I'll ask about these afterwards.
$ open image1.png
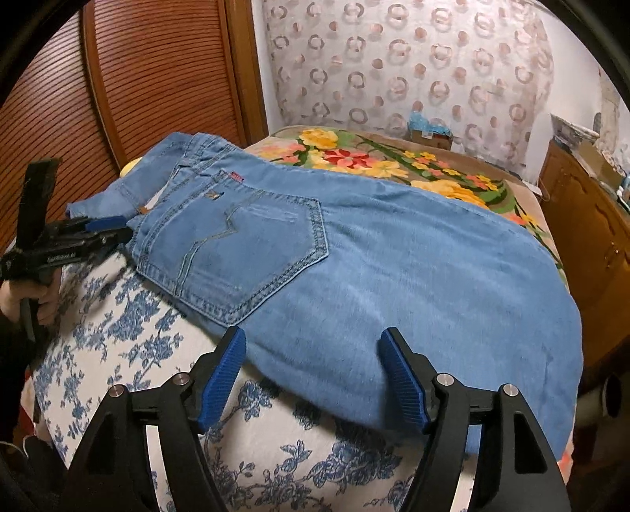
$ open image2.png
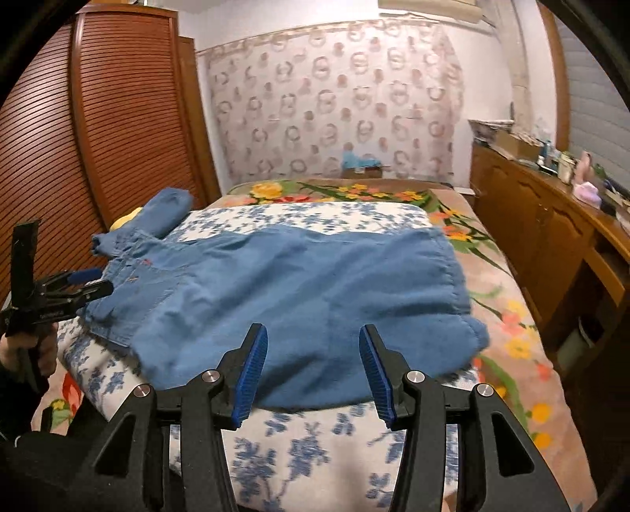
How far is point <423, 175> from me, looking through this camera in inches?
It's roughly 72.3 inches from the lens.

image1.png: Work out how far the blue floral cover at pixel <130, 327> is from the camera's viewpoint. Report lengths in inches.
The blue floral cover at pixel <130, 327> sits about 7.4 inches away.

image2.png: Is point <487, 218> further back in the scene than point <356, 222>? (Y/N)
Y

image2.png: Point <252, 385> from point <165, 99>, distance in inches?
Around 60.6 inches.

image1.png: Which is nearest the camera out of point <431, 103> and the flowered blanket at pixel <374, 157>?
The nearer one is the flowered blanket at pixel <374, 157>.

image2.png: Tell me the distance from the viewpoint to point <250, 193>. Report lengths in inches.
Around 55.6 inches.

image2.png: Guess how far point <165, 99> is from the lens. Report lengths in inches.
About 37.9 inches from the camera.

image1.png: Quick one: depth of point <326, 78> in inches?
Roughly 59.0 inches from the viewpoint.

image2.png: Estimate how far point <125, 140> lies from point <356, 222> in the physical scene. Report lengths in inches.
Around 44.5 inches.

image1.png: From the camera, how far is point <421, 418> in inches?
I'd say 2.5 inches.

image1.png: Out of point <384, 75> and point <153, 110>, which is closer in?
The closer one is point <153, 110>.

